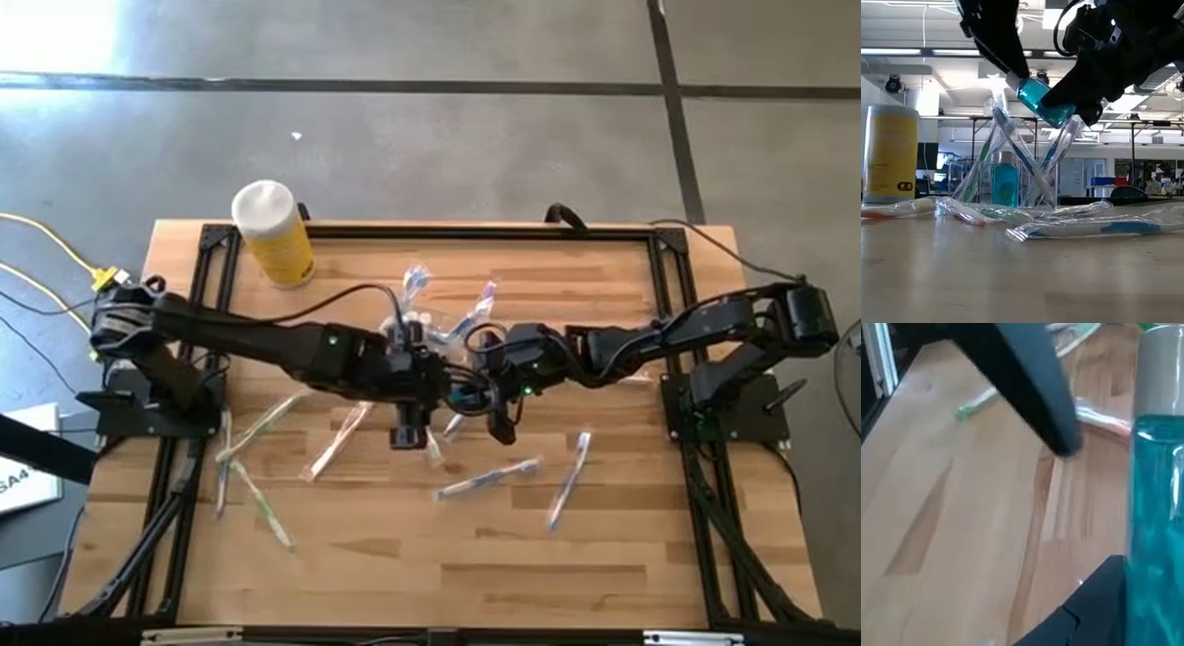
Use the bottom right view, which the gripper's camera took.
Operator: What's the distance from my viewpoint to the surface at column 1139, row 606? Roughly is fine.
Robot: ~8 centimeters
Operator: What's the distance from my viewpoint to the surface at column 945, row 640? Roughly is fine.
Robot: ~28 centimeters
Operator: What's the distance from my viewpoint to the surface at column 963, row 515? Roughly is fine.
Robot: ~34 centimeters
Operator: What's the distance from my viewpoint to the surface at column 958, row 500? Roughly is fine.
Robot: ~36 centimeters
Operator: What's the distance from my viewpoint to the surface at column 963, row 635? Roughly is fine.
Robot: ~27 centimeters
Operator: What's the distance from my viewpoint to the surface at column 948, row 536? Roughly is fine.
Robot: ~34 centimeters
